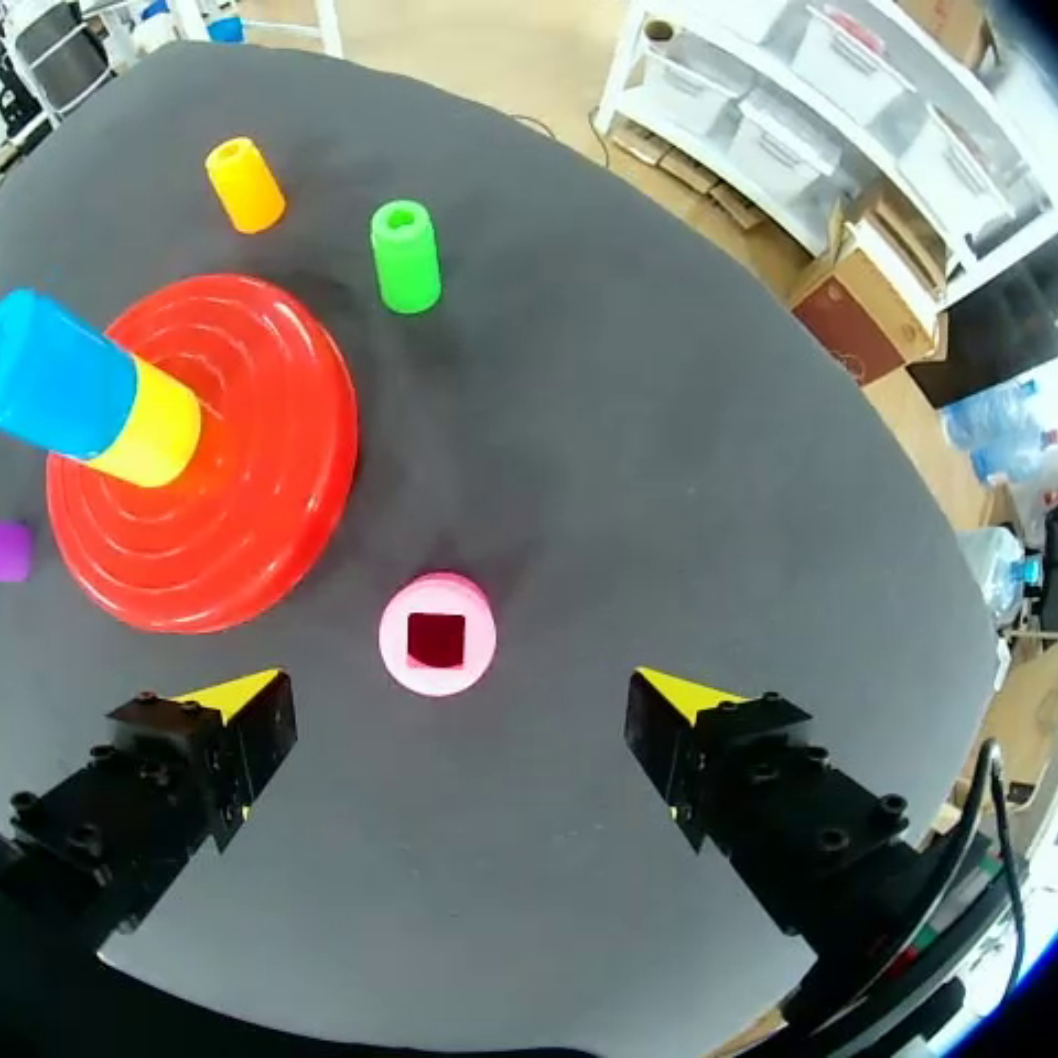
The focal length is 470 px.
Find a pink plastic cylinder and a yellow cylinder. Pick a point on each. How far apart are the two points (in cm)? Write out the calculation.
Pink plastic cylinder: pixel (437, 622), depth: about 13.6 cm
Yellow cylinder: pixel (153, 450), depth: about 14.3 cm
Offset in the image plane: about 12.3 cm
Depth offset = 14.3 - 13.6 = 0.7 cm
Distance = sqrt(offset in the image plane^2 + depth offset^2) = sqrt(12.3^2 + 0.7^2) = 12.3 cm
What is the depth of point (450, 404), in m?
0.195
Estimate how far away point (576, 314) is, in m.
0.200
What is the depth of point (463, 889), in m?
0.171
